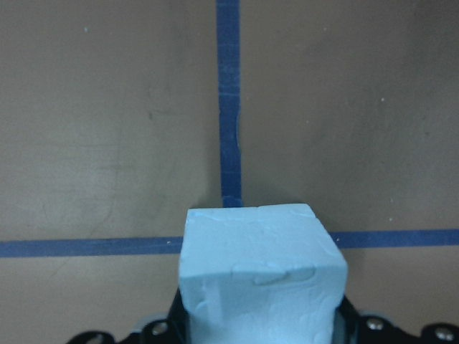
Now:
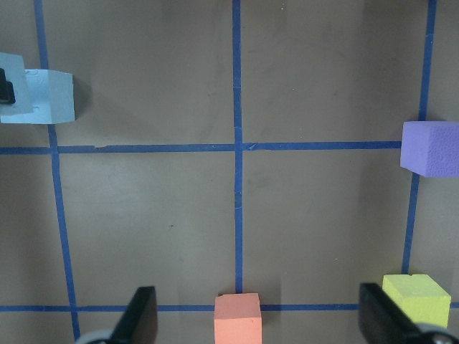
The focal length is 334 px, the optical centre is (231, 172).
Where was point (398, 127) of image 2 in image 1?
out of view
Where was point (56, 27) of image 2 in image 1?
out of view
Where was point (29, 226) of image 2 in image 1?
out of view
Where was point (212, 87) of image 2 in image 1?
[161, 93]
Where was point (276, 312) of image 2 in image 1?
out of view
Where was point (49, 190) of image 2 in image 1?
out of view
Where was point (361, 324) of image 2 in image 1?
on the gripper
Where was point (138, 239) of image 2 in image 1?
out of view
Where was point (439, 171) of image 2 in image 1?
out of view
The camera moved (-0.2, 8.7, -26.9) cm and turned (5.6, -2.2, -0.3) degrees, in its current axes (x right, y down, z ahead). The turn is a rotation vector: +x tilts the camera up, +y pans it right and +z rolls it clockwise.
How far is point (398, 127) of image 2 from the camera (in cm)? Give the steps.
Same point in image 1: out of view, so can't triangulate
Depth by eye ~ 43.3 cm
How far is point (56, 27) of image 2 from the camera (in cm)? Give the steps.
Same point in image 1: out of view, so can't triangulate
Depth by eye ~ 41.2 cm
